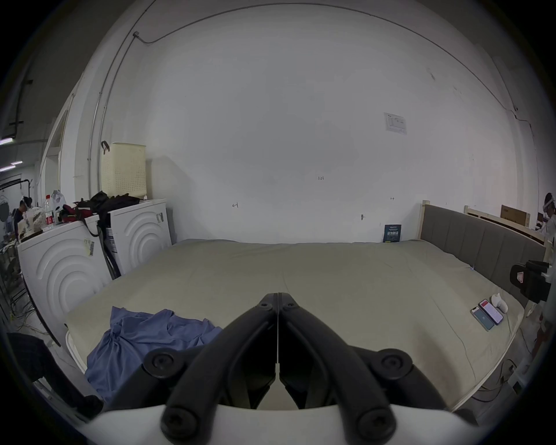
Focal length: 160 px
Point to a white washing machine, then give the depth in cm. x=141, y=232, 87 centimeters
